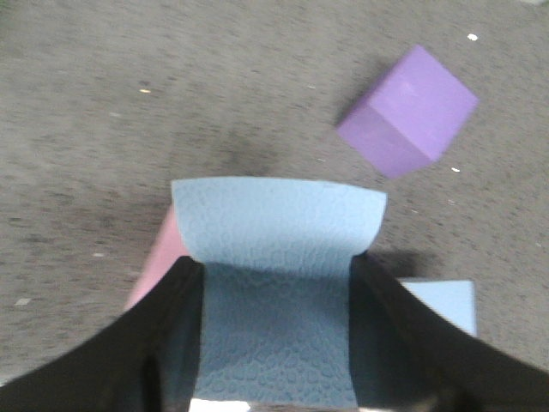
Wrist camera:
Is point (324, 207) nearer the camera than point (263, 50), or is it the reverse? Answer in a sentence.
Measured from the camera, the closer of point (324, 207) and point (263, 50) is point (324, 207).
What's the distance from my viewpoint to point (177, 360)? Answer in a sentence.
In camera coordinates, point (177, 360) has a depth of 8.8 cm.
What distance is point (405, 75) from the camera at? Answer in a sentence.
Point (405, 75) appears at a camera distance of 28.0 cm.
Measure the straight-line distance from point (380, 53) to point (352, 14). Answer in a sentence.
The actual distance between point (380, 53) and point (352, 14) is close to 4.0 cm.
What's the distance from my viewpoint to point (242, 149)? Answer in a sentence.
Along the camera's viewing axis, point (242, 149) is 30.7 cm out.
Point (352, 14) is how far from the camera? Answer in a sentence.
The distance between the lens and point (352, 14) is 35.2 cm.
